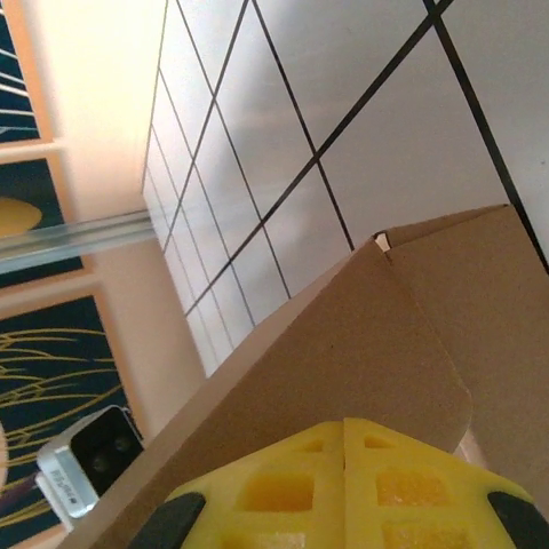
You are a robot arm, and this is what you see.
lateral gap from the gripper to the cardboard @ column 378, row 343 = 0.009 meters right
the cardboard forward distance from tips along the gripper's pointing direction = 0.024 meters
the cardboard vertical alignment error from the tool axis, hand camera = 0.009 meters up
